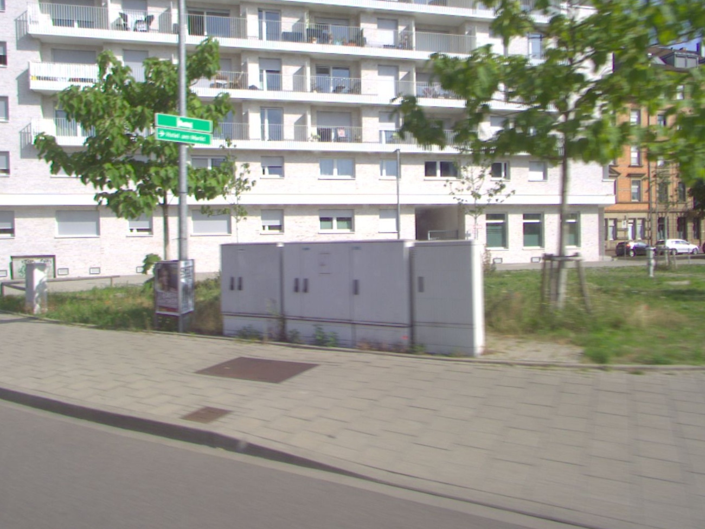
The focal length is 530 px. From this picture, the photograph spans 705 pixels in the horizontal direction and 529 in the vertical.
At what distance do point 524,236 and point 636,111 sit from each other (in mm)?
28586

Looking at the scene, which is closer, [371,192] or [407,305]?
[407,305]

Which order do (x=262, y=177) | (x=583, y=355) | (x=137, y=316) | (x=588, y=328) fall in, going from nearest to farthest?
1. (x=583, y=355)
2. (x=588, y=328)
3. (x=137, y=316)
4. (x=262, y=177)

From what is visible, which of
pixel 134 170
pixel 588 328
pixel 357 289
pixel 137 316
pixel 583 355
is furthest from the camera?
pixel 134 170

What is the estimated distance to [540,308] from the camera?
7.95m

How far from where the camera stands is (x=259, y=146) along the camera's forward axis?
2995 cm

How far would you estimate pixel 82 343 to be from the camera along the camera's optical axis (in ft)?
26.0

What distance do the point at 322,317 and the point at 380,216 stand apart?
86.5ft

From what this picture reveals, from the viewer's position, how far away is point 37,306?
11.8 metres

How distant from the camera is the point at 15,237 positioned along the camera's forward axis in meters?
27.5

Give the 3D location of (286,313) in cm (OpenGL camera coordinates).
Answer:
(-98, -68, -776)

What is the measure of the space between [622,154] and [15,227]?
2935 centimetres

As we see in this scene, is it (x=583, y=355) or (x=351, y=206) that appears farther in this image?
(x=351, y=206)

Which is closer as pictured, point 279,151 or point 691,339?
point 691,339

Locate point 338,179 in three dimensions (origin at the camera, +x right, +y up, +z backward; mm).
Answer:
(-887, 4932, -31926)

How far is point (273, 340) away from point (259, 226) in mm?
24085

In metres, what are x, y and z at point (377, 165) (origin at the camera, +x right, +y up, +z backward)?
(1.51, 5.84, -32.58)

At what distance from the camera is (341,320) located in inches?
289

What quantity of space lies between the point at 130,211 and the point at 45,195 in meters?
20.5

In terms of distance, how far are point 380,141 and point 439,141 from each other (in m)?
23.6

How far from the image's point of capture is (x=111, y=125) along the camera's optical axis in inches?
410

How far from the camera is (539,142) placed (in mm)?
7193

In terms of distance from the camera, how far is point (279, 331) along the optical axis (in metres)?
7.86
